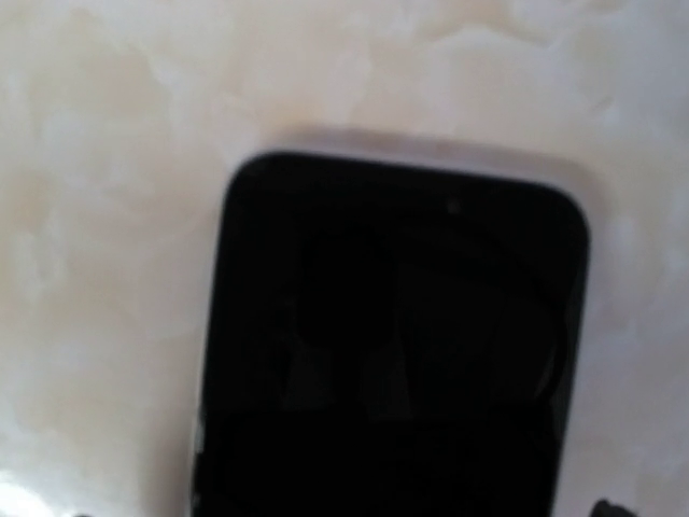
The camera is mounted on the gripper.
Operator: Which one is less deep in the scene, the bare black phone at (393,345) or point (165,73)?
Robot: In this photo, of the bare black phone at (393,345) and point (165,73), the one closer to the camera is the bare black phone at (393,345).
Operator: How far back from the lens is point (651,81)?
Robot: From where the picture was taken, point (651,81) is about 4.4 inches away.
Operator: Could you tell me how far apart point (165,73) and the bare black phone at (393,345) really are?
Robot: Point (165,73) and the bare black phone at (393,345) sit about 2.9 inches from each other.
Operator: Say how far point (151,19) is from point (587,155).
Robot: The actual distance between point (151,19) and point (587,155) is close to 3.9 inches.
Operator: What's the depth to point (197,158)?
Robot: The estimated depth of point (197,158) from the camera is 4.3 inches.
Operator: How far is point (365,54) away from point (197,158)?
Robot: The vector from point (365,54) to point (197,158) has a length of 1.6 inches.
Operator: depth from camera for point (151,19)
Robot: From where the picture was taken, point (151,19) is about 4.3 inches away.
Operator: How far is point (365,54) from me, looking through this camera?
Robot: The camera's distance to point (365,54) comes out to 4.4 inches.
